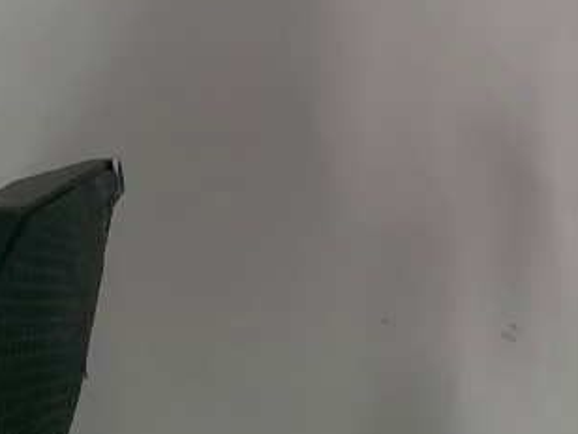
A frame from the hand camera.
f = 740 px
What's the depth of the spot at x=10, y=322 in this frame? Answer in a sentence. The depth of the spot at x=10, y=322 is 7 centimetres.
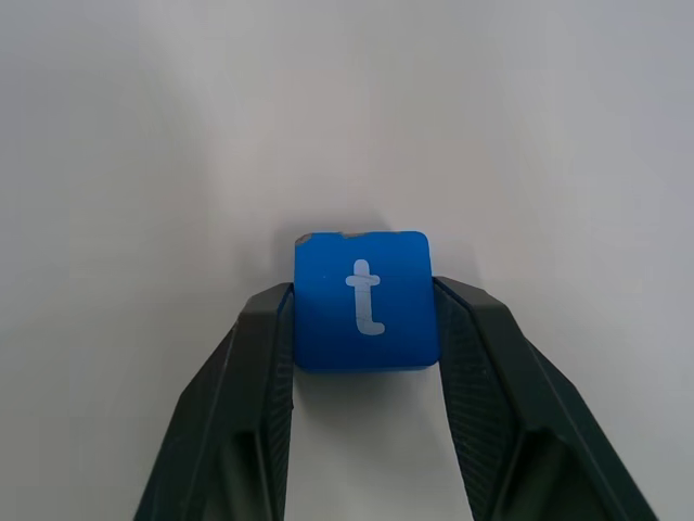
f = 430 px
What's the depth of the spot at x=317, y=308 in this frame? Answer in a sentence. The depth of the spot at x=317, y=308 is 9 centimetres.
